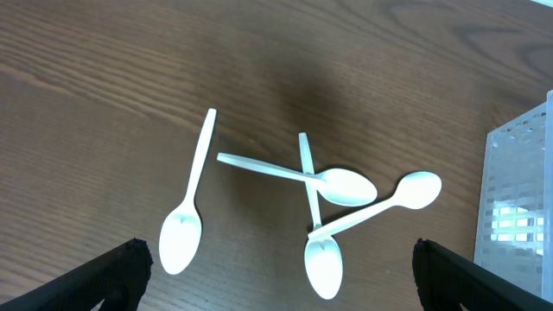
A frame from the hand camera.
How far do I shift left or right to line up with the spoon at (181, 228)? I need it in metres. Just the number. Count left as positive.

0.091

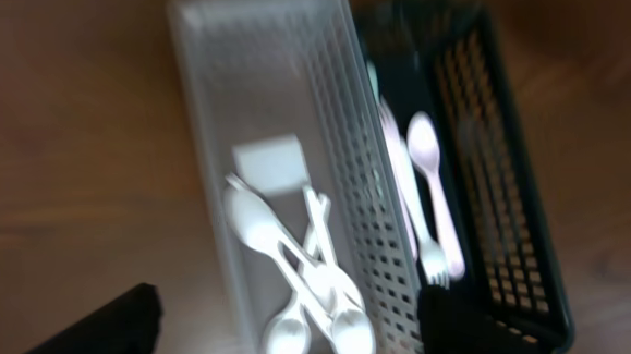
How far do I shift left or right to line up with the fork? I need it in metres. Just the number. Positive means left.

-0.141

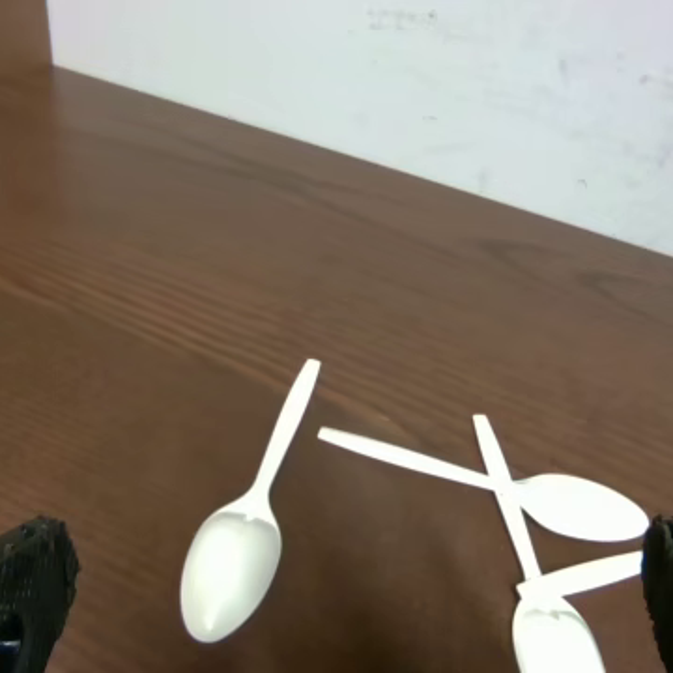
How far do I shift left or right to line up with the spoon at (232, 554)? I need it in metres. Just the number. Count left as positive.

0.049

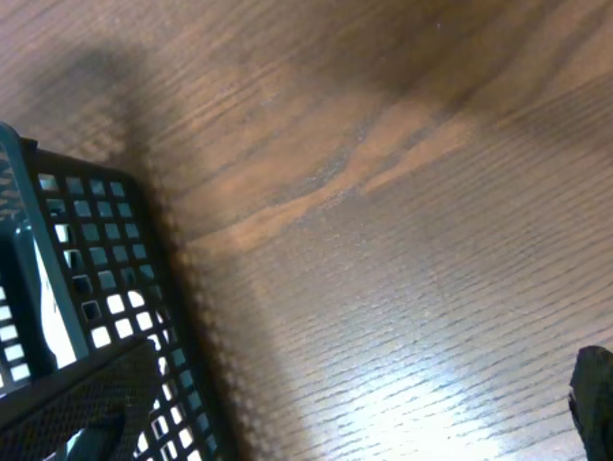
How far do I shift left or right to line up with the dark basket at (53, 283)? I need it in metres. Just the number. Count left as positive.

0.124

